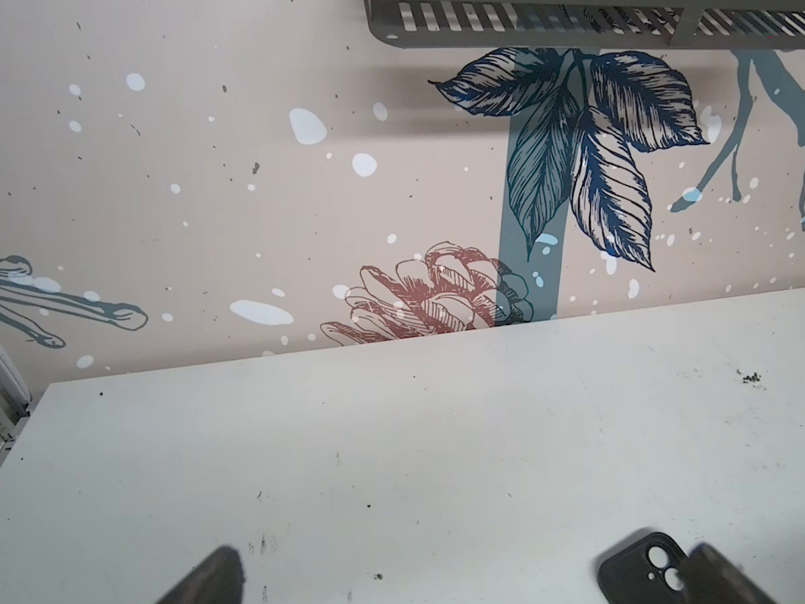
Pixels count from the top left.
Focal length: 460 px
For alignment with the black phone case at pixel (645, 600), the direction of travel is right.
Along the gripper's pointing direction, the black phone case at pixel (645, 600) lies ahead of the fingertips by 152mm.
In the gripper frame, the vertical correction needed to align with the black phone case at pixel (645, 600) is 254mm down.
